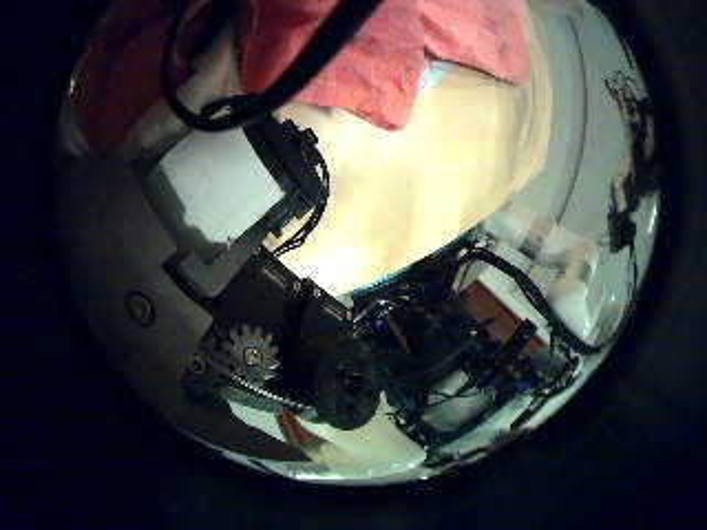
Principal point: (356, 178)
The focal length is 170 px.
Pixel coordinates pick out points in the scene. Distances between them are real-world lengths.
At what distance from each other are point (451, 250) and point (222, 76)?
47.4cm

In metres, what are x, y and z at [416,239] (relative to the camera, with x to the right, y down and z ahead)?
(0.074, 0.074, 0.191)

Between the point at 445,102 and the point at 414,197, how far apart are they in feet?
0.317

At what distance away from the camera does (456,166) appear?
0.171 meters

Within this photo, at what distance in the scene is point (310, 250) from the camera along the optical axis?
0.458ft

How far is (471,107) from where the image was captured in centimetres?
15.0

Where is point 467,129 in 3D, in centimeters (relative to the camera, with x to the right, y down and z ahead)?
(12.2, -5.5, 15.8)

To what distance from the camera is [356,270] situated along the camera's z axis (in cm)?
17.3

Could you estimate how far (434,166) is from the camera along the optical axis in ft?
0.516

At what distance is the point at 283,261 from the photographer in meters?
0.134

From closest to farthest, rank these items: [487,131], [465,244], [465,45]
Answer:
[465,45], [487,131], [465,244]

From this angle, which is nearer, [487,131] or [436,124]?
[436,124]

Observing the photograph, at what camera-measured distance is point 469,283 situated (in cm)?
104.3

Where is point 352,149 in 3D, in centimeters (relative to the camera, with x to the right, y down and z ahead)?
(-0.3, -2.2, 12.0)

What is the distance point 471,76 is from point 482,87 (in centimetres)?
2.6

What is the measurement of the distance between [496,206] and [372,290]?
29.4cm

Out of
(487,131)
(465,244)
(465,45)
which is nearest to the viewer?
(465,45)

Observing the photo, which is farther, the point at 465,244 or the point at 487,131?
the point at 465,244

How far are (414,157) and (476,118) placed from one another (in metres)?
0.100

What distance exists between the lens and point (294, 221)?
0.124 meters

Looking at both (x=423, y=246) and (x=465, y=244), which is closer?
(x=423, y=246)

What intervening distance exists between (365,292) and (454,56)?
14.87 inches

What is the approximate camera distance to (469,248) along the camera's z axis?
35.0 cm
